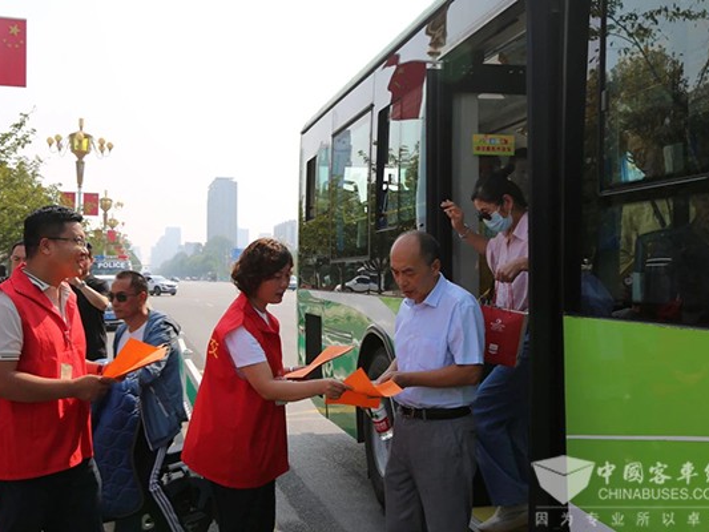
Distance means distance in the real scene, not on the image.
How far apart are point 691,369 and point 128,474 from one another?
278 centimetres

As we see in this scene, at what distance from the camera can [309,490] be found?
230 inches

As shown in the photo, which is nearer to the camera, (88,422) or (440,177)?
(88,422)

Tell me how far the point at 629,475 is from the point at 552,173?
4.03 ft

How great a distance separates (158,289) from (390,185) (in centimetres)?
4698

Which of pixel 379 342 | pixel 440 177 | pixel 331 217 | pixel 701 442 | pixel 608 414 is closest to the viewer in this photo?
pixel 701 442

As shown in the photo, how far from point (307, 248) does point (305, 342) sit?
1.00m

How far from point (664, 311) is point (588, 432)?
0.59 meters

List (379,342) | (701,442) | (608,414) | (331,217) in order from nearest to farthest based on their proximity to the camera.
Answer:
(701,442) → (608,414) → (379,342) → (331,217)

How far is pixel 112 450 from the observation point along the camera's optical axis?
3791mm

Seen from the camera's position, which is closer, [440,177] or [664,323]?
[664,323]

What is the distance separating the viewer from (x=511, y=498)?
408 centimetres

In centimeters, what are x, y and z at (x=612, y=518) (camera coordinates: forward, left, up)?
(276, -96, -94)

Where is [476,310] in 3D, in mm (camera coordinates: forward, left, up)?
(3079, -509, -185)

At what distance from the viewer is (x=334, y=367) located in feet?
21.3

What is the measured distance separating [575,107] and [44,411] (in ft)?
7.90

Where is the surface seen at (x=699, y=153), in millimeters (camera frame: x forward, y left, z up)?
(2605, -1205, 393)

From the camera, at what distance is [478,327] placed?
10.0 ft

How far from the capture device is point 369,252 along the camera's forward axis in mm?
5710

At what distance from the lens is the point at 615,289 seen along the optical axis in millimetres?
2911

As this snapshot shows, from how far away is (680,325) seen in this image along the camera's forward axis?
8.21ft

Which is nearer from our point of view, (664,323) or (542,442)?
(664,323)

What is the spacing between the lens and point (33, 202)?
2300 cm
